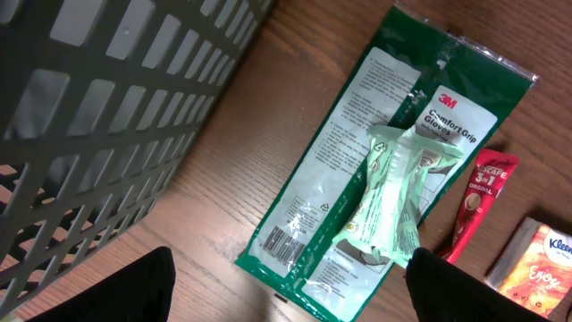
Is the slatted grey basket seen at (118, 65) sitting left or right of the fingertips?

left

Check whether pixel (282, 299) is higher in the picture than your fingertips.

no

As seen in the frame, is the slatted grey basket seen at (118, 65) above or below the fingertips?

above

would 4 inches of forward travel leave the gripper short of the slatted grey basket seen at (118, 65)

no

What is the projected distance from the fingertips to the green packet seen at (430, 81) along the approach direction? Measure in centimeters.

19.5 centimeters

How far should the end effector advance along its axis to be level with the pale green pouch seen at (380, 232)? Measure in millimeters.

124 millimeters

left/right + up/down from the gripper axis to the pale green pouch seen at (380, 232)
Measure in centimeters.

7.9 centimeters right, then 9.0 centimeters down

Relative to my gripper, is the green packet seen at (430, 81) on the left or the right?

right

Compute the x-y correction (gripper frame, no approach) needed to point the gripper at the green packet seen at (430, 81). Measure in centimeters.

12.9 centimeters right, then 2.2 centimeters up

